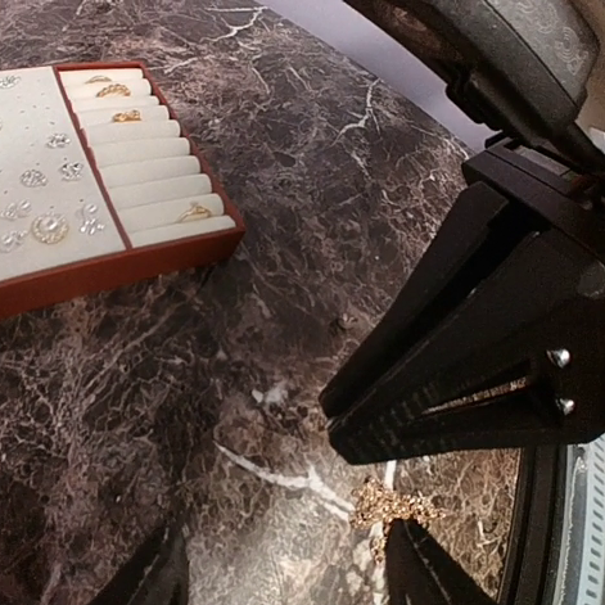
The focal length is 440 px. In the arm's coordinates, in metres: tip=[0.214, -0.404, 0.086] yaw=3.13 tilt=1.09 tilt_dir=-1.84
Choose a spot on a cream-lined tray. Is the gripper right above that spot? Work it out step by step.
Cream-lined tray: at (39, 186)
Spot straight below the gripper: (201, 556)
Gap right in the image: about -0.098 m
Gap up in the image: about 0.137 m
Image right, in the arm's axes = (cos(yaw), sin(yaw)) = (cos(3.13), sin(3.13)) = (-1.000, 0.012)
Image up, in the arm's axes = (-sin(yaw), cos(yaw)) = (-0.012, -1.000)
Move = gap right * image right + gap up * image up = -0.098 * (-1.000, 0.012) + 0.137 * (-0.012, -1.000) = (0.096, -0.138) m
New position = tip + move = (0.214, -0.404) + (0.096, -0.138) = (0.310, -0.542) m
Length of the move = sqrt(0.096^2 + (-0.138)^2) = 0.168 m
Lined up (within 0.02 m)? 0.168 >= 0.02, so no
